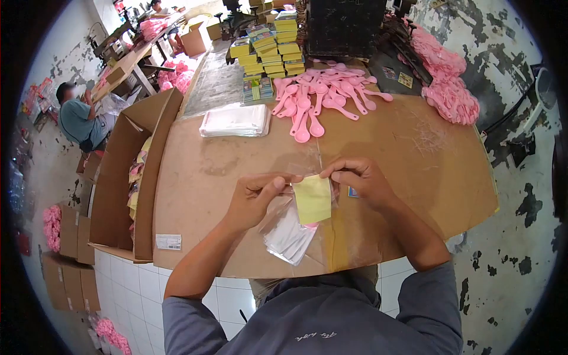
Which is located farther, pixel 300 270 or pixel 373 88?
pixel 373 88

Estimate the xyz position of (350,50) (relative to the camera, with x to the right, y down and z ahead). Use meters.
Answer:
(0.181, -0.367, 0.417)

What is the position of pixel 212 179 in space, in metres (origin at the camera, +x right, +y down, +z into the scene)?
(-0.190, 0.009, 0.422)

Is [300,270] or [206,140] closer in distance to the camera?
[300,270]

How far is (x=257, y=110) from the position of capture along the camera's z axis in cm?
44.5

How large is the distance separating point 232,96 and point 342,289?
25.99 inches

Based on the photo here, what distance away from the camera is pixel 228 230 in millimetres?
282

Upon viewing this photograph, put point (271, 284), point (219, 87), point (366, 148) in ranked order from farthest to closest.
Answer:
point (219, 87)
point (271, 284)
point (366, 148)

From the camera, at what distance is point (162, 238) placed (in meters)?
0.368

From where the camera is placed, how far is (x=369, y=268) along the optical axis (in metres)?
0.491

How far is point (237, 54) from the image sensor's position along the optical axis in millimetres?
442

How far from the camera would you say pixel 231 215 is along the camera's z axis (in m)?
0.280

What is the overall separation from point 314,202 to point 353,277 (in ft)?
1.074

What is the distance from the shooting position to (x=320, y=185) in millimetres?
295

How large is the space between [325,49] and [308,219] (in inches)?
17.77

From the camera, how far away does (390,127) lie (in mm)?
444

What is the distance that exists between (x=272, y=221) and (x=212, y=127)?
29.1cm

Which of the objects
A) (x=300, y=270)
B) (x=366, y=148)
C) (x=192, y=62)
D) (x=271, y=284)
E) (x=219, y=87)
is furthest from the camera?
(x=192, y=62)

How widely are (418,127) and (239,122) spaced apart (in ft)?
1.708

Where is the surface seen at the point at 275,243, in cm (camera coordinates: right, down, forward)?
(-2.7, 13.8, 35.6)

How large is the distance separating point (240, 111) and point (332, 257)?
1.380 feet

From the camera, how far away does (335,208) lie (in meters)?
0.384

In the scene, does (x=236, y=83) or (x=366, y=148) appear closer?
(x=366, y=148)
